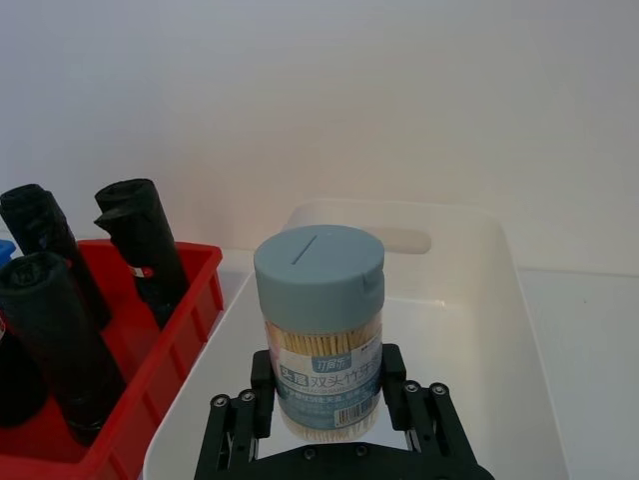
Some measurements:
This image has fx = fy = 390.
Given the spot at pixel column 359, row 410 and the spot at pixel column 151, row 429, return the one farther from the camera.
the spot at pixel column 151, row 429
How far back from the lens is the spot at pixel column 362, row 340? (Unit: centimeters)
approximately 13.2 cm
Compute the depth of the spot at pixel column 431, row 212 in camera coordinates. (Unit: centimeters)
approximately 37.5 cm
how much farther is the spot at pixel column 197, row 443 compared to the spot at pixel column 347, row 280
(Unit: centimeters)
approximately 11.1 cm
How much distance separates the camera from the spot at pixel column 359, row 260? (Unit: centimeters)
approximately 12.8 cm
